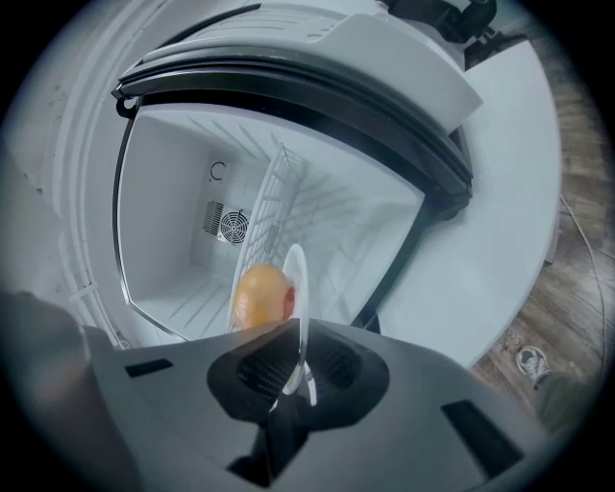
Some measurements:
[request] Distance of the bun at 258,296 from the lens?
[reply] Roughly 133 millimeters from the viewpoint.
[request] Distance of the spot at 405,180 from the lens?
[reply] Roughly 132 millimeters from the viewpoint.
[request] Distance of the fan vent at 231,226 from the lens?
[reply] Roughly 346 millimeters from the viewpoint.
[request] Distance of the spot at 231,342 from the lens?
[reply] Roughly 65 millimeters from the viewpoint.
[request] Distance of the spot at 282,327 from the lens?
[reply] Roughly 95 millimeters from the viewpoint.
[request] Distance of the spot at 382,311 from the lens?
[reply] Roughly 190 millimeters from the viewpoint.
